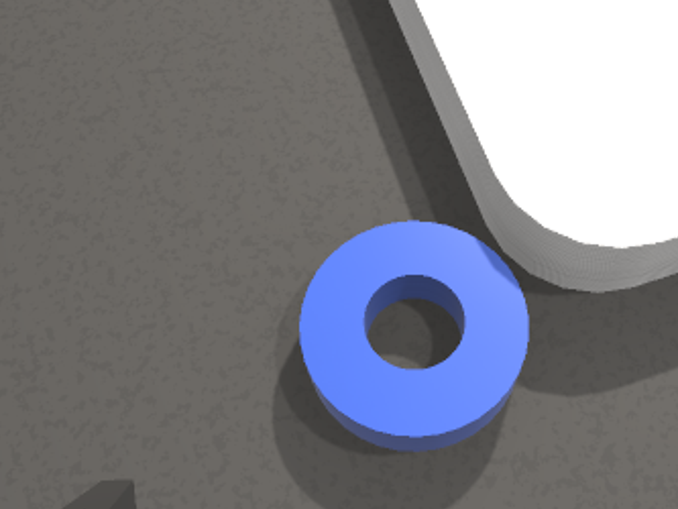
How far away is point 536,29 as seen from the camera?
30.9 cm

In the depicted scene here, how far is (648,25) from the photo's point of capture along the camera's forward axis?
1.003 ft

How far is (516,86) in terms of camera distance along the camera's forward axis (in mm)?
296

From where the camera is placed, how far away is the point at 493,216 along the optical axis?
0.856 ft

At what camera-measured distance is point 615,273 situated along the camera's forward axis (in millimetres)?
244

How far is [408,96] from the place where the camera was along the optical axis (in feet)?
0.99

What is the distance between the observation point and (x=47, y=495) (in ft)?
0.80

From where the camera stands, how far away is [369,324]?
0.26 m

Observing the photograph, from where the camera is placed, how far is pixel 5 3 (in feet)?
1.12

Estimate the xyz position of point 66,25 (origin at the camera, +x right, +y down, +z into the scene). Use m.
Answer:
(-0.115, -0.099, 0.334)
